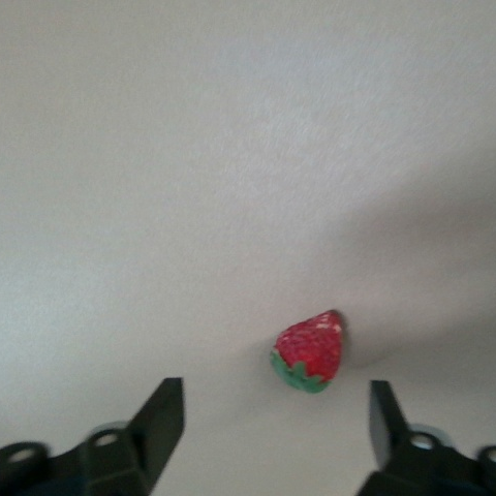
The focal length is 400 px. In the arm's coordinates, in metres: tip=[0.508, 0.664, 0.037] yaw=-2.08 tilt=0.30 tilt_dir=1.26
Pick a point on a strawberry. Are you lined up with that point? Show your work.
Strawberry: at (310, 352)
Going straight down, the gripper lands at: (294, 373)
Offset right in the picture ≈ 0.006 m
Offset up in the picture ≈ 0.009 m
Picture right, in the arm's axes = (cos(yaw), sin(yaw)) = (cos(-2.08), sin(-2.08)) = (-0.487, -0.873)
Picture up, in the arm's axes = (-sin(yaw), cos(yaw)) = (0.873, -0.487)
Move = offset right × picture right + offset up × picture up = 0.006 × (-0.487, -0.873) + 0.009 × (0.873, -0.487) = (0.005, -0.010) m
Goal = tip + move = (0.508, 0.664) + (0.005, -0.010) = (0.513, 0.654) m
Distance to move = √(0.005² + (-0.010)²) = 0.011 m
Lined up (within 0.02 m)? 0.011 < 0.02, so yes
